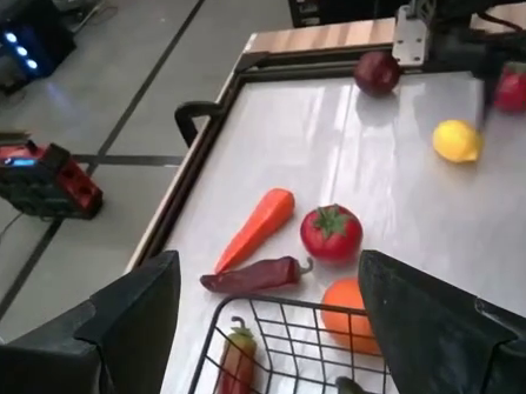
If the orange at 341,295 were moved across to the opposite side of the gripper, which way would it go in the image, right or left?
Answer:
Left.
If this image were a map with north pointing down, which of the red tomato at 331,231 or the orange at 341,295 would lie further north?
Answer:
The orange.
